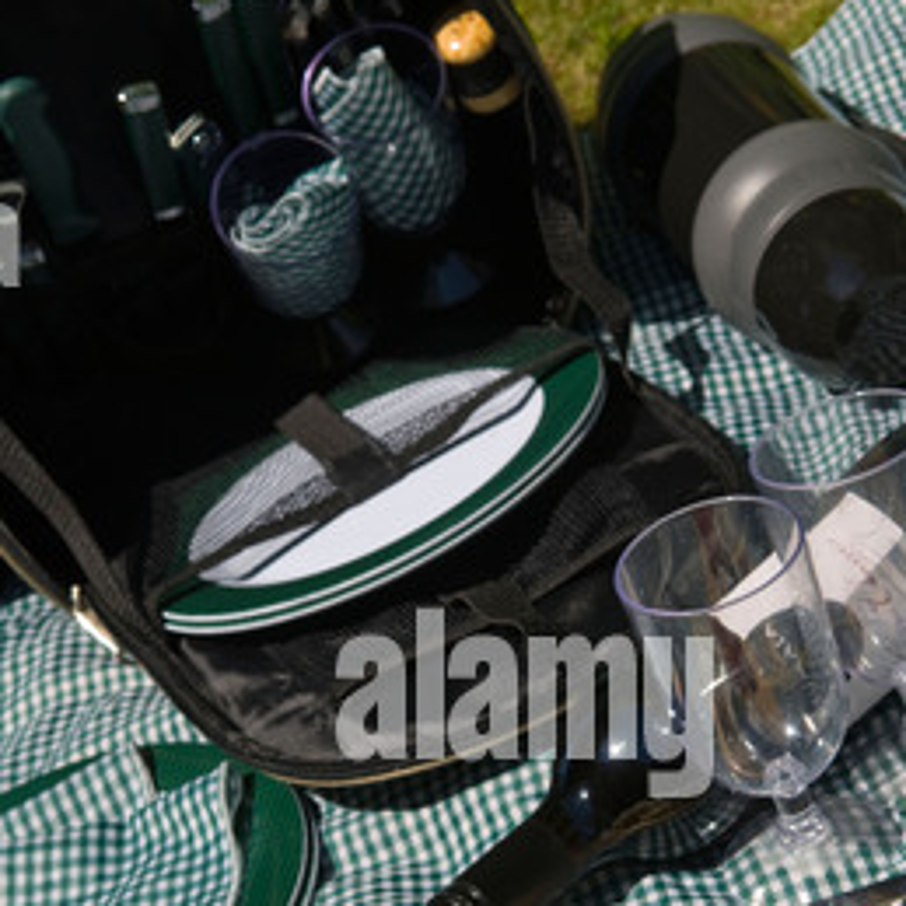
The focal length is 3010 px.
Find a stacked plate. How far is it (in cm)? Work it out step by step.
Position in the image: (393, 512)
Opposite edges: (166, 613), (603, 372)
Size in the image = sqrt((603 - 166)**2 + (613 - 372)**2) = 499 px
Actual size ~ 22.3 cm
Distance from the camera = focal length * actual size / size in the image = 3010 * 22.3 / 499 = 134.5 cm
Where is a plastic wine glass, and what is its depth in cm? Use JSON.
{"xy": [886, 550], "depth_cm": 111.6}
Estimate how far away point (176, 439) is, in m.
1.443
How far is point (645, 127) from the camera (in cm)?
152.0
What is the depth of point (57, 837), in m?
1.325
